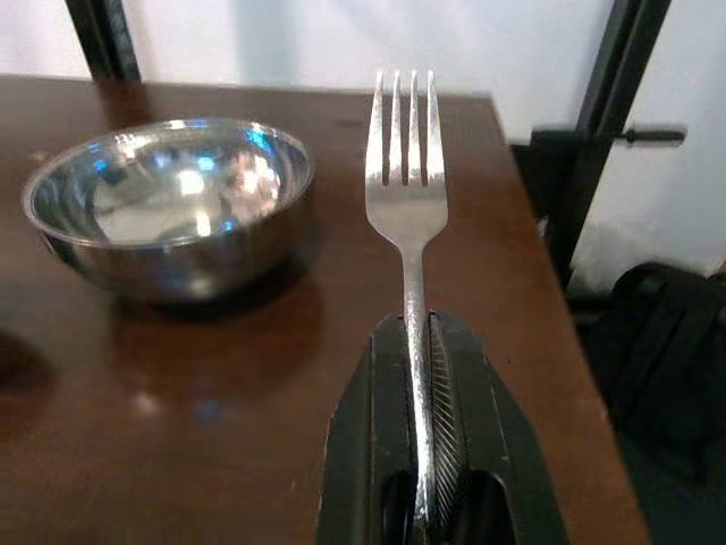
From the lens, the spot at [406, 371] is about 8.1 cm away.
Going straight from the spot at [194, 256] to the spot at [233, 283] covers 3.1 cm.
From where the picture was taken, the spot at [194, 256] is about 22.6 cm away.
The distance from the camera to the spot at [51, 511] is 18.1 cm.
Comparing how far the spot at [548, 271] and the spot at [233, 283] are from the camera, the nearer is the spot at [233, 283].
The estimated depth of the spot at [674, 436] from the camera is 84.9 cm.
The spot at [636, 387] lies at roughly 86.3 cm from the camera.
